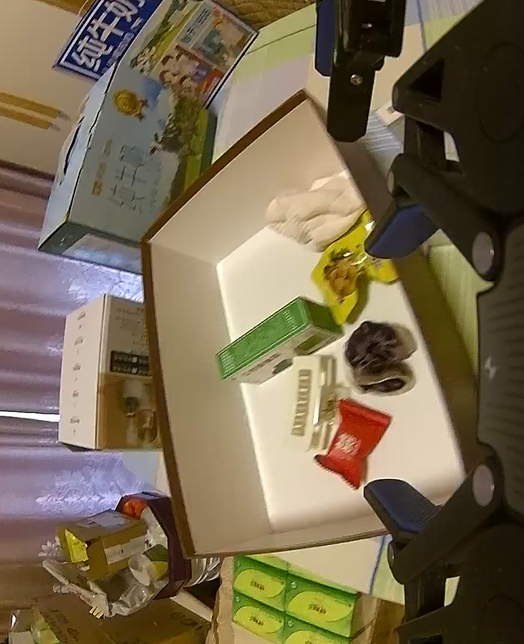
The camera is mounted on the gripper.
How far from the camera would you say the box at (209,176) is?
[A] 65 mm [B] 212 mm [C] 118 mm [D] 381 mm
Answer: D
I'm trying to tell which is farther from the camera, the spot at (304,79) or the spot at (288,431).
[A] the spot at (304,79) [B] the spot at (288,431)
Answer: A
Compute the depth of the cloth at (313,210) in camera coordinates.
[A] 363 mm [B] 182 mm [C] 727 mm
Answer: A
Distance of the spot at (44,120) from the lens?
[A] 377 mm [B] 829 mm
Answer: B
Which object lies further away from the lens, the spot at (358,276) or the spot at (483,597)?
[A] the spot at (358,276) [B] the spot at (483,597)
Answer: A
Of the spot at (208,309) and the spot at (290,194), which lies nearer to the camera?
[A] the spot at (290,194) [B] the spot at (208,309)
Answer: A
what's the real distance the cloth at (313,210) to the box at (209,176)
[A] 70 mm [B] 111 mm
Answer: B
